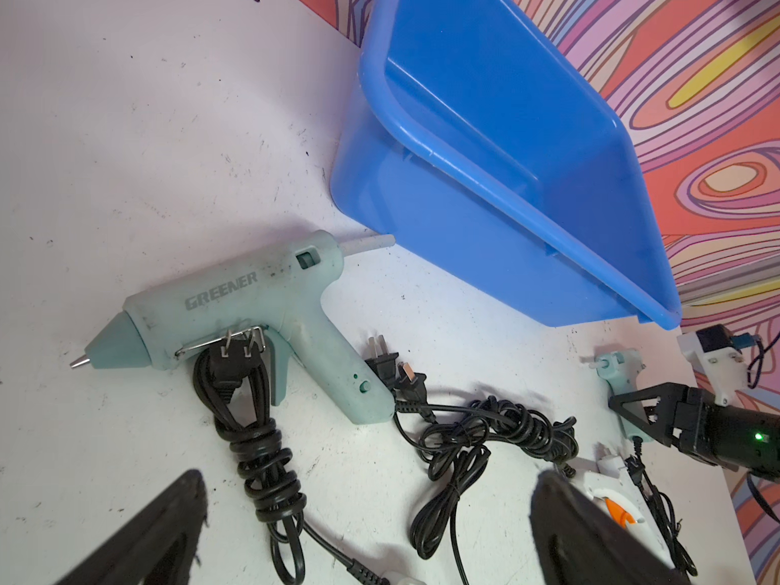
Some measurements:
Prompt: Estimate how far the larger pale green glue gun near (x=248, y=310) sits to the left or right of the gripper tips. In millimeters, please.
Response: 73 millimetres to the left

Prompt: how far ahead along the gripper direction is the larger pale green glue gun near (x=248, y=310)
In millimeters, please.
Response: about 120 millimetres

